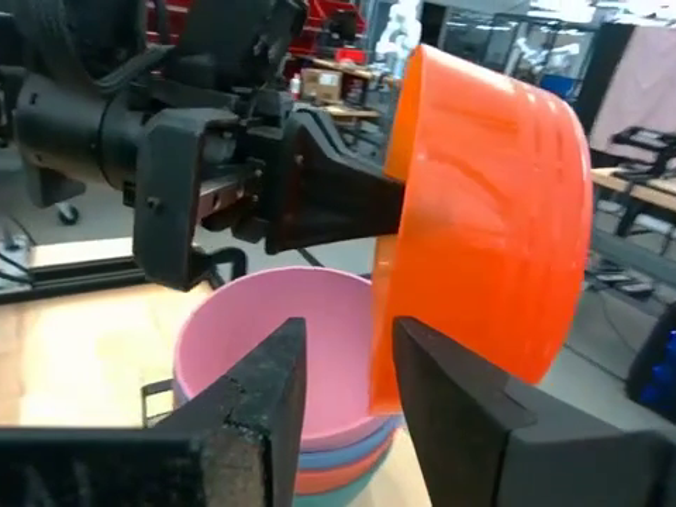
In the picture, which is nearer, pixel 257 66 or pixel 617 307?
pixel 257 66

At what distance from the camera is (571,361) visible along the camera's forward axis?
7.425ft

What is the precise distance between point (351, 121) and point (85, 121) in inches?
145.60

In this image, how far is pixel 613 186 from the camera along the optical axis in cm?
222.6

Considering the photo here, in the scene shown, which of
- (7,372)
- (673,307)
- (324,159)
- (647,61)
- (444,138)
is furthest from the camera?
(647,61)

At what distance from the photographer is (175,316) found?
0.700 meters

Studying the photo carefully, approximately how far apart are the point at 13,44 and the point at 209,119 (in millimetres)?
128

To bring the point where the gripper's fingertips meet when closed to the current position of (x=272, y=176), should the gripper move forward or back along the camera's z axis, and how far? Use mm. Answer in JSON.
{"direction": "forward", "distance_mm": 68}

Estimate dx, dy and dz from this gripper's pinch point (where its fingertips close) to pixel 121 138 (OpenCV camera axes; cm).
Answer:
(-9.3, -6.8, 7.5)

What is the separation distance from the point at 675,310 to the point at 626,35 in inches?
110.52

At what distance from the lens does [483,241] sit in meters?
0.109

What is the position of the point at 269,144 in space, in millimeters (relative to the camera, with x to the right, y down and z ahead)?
(-27, -42, 174)

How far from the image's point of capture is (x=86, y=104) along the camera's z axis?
0.618ft

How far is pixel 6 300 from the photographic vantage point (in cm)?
64.7

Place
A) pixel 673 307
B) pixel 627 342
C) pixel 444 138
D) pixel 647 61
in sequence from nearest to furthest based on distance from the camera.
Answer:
pixel 444 138, pixel 673 307, pixel 627 342, pixel 647 61

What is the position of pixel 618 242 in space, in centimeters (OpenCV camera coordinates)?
(141.7, -5.2, 240.3)

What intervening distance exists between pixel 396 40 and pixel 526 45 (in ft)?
10.344

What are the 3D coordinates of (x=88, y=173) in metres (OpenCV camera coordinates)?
(-0.112, -0.036, 0.196)

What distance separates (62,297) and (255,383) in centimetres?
75.2

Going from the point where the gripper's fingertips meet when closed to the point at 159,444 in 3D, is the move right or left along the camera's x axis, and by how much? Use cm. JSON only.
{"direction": "left", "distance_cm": 1.6}

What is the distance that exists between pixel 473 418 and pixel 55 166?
0.687ft

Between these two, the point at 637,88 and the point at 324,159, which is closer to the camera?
the point at 324,159

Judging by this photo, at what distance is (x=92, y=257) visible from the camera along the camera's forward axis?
0.780 metres

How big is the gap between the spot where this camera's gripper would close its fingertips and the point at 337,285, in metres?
0.222

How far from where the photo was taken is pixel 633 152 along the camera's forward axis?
2498 millimetres

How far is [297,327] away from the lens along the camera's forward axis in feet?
0.318

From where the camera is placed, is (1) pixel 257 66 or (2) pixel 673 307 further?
(2) pixel 673 307
